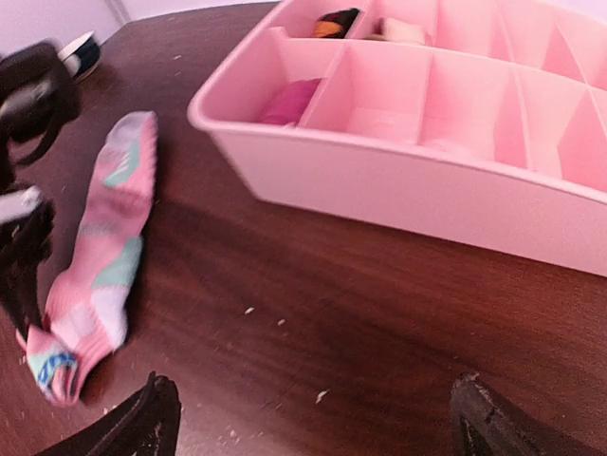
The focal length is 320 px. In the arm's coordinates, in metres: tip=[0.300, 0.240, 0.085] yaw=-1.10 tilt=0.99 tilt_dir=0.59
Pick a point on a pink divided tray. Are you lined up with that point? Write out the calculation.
Pink divided tray: pixel (467, 138)
Spot straight below the gripper: (339, 401)
Error right in the picture: about 0.111 m
Error up in the picture: about 0.169 m
Picture right, in the arm's axes = (cos(yaw), sin(yaw)) = (cos(-1.10), sin(-1.10)) = (0.454, -0.891)
Picture up, in the arm's axes = (-sin(yaw), cos(yaw)) = (0.891, 0.454)
Move = error right * picture right + error up * picture up = 0.111 * (0.454, -0.891) + 0.169 * (0.891, 0.454) = (0.201, -0.022) m
Target = tip + move = (0.300, 0.240) + (0.201, -0.022) = (0.501, 0.218) m
Length of the move = sqrt(0.201^2 + (-0.022)^2) = 0.202 m
Lined up (within 0.02 m)? 0.202 >= 0.02, so no
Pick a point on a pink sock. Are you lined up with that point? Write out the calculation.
Pink sock: pixel (87, 296)
Spot straight below the gripper: (339, 401)
Error right in the picture: about -0.182 m
Error up in the picture: about 0.060 m
Picture right, in the arm's axes = (cos(yaw), sin(yaw)) = (cos(-1.10), sin(-1.10)) = (0.454, -0.891)
Picture up, in the arm's axes = (-sin(yaw), cos(yaw)) = (0.891, 0.454)
Move = error right * picture right + error up * picture up = -0.182 * (0.454, -0.891) + 0.060 * (0.891, 0.454) = (-0.029, 0.189) m
Target = tip + move = (0.300, 0.240) + (-0.029, 0.189) = (0.271, 0.429) m
Length of the move = sqrt((-0.029)^2 + 0.189^2) = 0.191 m
Lined up (within 0.02 m)? 0.191 >= 0.02, so no
